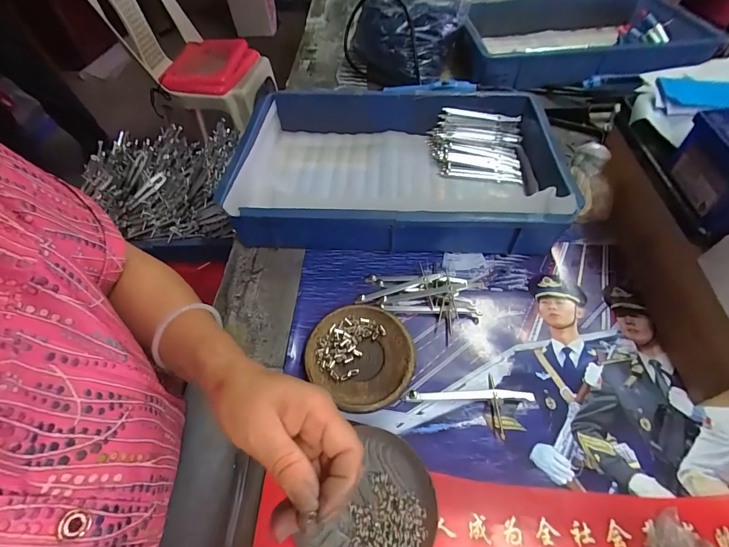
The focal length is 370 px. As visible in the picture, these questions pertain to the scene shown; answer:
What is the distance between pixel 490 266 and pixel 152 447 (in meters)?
0.39

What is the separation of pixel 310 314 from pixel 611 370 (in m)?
0.32

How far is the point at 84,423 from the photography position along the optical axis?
220mm

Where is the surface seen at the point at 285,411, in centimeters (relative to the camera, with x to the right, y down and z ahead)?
(-5.1, 8.9, 23.6)

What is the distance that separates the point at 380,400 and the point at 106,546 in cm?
21.6

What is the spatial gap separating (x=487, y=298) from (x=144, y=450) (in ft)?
1.17

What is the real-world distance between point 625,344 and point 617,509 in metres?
0.16

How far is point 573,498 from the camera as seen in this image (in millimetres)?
307

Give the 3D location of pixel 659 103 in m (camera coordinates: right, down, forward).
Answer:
(0.295, -0.170, 0.366)

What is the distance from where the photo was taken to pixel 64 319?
0.740 ft

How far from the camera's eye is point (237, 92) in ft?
4.21

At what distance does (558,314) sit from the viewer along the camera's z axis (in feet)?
1.35

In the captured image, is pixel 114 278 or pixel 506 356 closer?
pixel 114 278

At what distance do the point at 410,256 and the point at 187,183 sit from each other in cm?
49.2

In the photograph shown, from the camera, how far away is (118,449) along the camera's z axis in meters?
0.23

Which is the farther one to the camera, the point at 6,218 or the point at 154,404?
the point at 154,404

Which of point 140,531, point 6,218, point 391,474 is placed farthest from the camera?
point 391,474

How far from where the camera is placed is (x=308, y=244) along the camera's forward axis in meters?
0.48

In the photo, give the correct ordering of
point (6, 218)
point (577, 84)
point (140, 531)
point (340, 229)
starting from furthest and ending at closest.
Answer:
point (577, 84)
point (340, 229)
point (140, 531)
point (6, 218)

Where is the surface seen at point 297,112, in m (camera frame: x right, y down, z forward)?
(-0.111, -0.267, 0.604)

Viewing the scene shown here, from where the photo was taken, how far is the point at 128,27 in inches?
50.05

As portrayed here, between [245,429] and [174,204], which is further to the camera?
[174,204]

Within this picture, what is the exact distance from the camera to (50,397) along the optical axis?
0.686 feet
